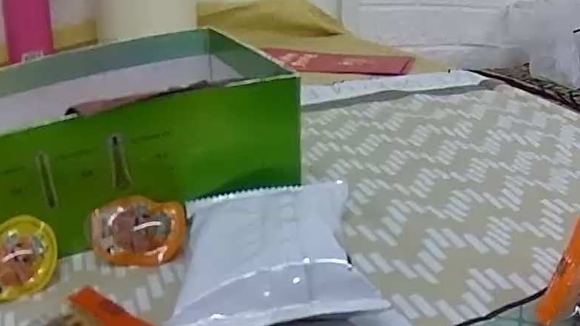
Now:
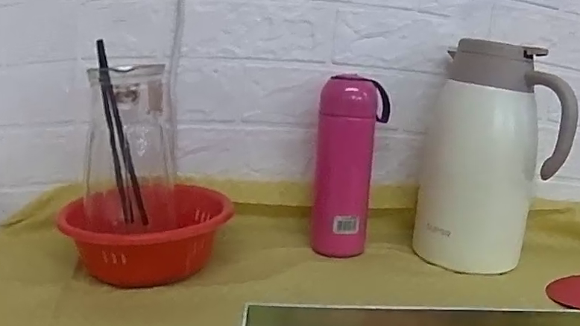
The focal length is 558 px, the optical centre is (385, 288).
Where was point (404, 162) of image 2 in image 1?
out of view
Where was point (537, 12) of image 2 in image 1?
out of view
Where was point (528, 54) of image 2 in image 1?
out of view
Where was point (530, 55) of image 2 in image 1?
out of view
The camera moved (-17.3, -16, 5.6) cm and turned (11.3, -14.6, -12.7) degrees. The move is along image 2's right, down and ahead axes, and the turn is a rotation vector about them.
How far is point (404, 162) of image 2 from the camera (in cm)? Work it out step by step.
Same point in image 1: out of view, so can't triangulate
Estimated depth ≈ 68.4 cm
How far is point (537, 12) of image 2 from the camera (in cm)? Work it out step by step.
Same point in image 1: out of view, so can't triangulate
Estimated depth ≈ 63.2 cm
